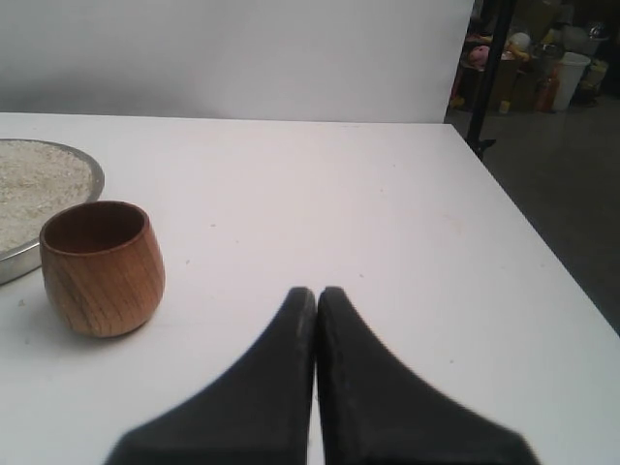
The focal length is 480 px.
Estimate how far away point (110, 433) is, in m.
0.281
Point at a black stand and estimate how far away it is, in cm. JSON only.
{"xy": [477, 113], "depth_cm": 76.4}
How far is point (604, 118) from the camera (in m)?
3.265
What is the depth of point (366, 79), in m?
0.687
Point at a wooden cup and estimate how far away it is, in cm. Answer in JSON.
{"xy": [104, 278], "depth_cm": 30.1}
